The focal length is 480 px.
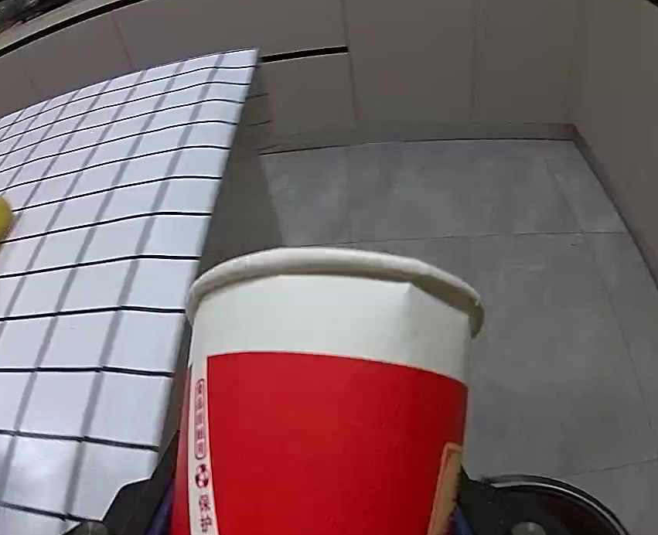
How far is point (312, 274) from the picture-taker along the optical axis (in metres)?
0.079

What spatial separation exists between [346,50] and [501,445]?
1.308m

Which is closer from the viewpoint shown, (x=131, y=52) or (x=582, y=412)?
(x=582, y=412)

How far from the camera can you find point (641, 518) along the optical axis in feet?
2.654

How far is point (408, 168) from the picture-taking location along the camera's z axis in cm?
169.6

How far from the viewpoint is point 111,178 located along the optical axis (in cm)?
33.6

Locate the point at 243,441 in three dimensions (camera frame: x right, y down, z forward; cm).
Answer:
(-1.3, 2.8, 7.1)

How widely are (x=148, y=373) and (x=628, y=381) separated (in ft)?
4.034

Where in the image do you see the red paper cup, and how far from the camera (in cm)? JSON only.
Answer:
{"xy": [324, 505], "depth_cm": 6.7}

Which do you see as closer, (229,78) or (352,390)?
(352,390)

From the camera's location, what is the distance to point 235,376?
76mm

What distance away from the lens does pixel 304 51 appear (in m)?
1.515

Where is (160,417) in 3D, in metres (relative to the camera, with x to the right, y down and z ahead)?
(-0.077, 0.068, 0.200)

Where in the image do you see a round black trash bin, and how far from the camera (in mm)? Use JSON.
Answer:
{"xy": [579, 512], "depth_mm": 315}

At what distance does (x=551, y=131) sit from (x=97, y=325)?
1879mm

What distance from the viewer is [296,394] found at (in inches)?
2.84

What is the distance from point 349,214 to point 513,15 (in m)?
0.907

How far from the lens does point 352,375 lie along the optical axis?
0.240 ft

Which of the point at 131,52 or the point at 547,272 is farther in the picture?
the point at 131,52
